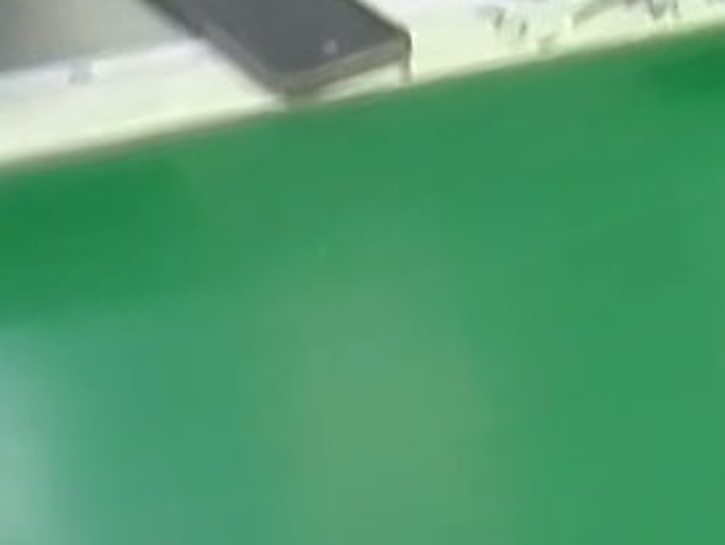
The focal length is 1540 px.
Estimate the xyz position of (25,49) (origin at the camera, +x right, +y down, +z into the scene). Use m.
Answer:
(-0.167, -0.110, 0.757)

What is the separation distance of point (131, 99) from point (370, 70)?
0.113 m

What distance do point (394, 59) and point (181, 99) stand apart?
102 mm

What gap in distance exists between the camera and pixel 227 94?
717 mm

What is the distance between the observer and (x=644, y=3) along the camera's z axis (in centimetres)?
78.1

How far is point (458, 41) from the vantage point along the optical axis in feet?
2.503

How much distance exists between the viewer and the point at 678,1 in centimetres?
78.6

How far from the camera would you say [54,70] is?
72.5 cm

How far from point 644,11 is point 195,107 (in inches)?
9.09

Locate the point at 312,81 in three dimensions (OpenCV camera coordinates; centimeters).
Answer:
(-2.4, -8.9, 72.4)

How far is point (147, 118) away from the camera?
2.315ft

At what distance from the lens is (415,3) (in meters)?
0.788

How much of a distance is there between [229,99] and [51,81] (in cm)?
8.6

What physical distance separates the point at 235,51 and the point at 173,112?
0.176 ft

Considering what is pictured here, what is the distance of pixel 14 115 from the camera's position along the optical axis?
0.702 m

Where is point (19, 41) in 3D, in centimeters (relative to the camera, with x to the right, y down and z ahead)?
(-17.1, -11.5, 76.2)

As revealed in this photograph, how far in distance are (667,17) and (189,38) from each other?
23.6cm

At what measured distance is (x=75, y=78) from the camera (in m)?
0.725
